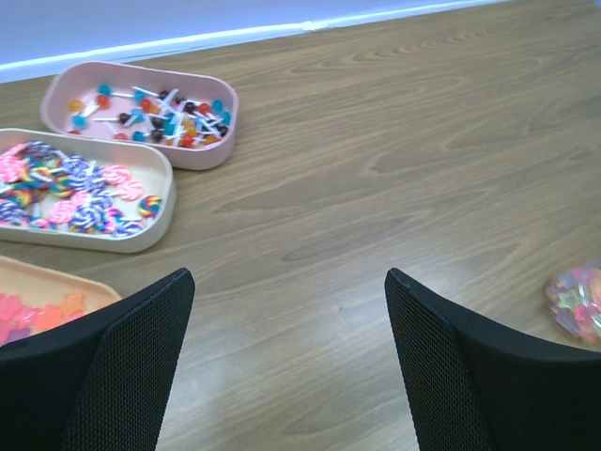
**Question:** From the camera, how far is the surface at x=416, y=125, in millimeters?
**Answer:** Roughly 474 mm.

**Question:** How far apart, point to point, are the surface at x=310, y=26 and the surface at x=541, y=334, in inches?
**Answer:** Roughly 19 in.

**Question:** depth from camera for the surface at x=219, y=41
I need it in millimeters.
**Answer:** Roughly 493 mm.

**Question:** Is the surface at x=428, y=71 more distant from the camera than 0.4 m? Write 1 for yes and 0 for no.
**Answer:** 1

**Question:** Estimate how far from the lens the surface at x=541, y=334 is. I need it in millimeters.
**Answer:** Roughly 379 mm.

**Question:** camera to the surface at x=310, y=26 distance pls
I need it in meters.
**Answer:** Roughly 0.53 m.

